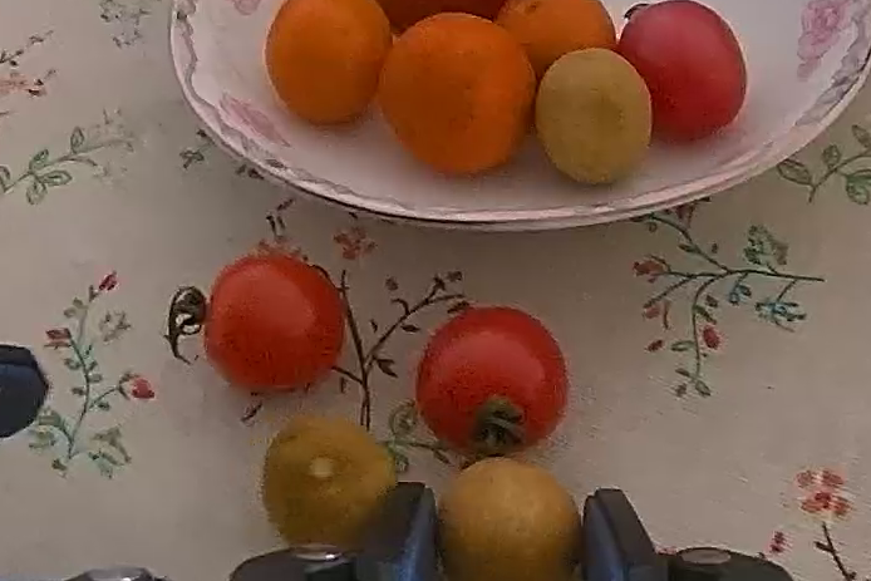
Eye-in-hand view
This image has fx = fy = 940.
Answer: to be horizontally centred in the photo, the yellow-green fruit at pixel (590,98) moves left.
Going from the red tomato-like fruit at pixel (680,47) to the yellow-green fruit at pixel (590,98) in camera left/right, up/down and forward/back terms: 2.2 cm left, 1.5 cm down and 1.0 cm back.
